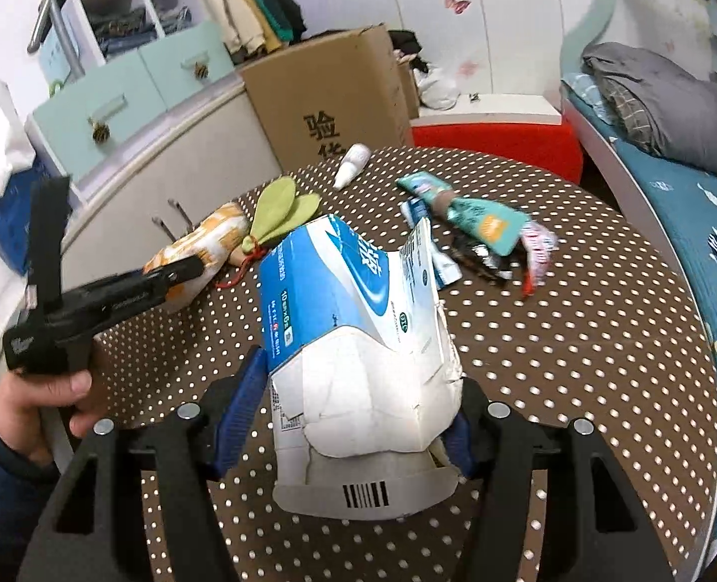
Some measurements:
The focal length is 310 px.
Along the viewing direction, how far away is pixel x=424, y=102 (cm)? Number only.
118.3
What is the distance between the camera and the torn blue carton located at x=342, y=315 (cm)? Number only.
10.1
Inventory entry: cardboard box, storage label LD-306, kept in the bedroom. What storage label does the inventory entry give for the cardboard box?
LD-306
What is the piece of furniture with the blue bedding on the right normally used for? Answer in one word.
Sleeping
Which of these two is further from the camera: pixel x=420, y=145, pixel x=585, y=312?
pixel x=420, y=145
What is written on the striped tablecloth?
The tablecloth isn't striped; it is brown with white dots, and no writing can be seen on it.
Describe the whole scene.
A gripper holds a torn blue and white carton over a round table with a brown, white-dotted cover, where several small packets and other items lie. A hand holds a black device on the left. Behind the table are a large cardboard box, pale green drawers and a bed with blue bedding.
